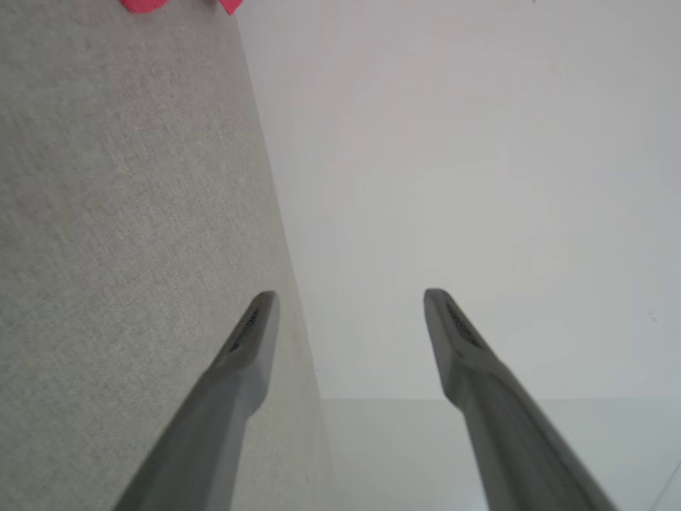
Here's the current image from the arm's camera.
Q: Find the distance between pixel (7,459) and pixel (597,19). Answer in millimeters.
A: 636 millimetres
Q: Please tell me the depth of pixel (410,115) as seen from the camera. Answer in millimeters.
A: 518 millimetres
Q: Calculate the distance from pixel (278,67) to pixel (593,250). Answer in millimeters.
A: 566 millimetres
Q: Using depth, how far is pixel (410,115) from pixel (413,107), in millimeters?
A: 13 millimetres
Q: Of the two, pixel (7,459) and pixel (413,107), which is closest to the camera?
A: pixel (7,459)
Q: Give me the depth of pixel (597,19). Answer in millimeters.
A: 417 millimetres
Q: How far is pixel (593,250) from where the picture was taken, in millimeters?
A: 573 millimetres
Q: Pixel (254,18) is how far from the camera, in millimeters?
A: 485 millimetres
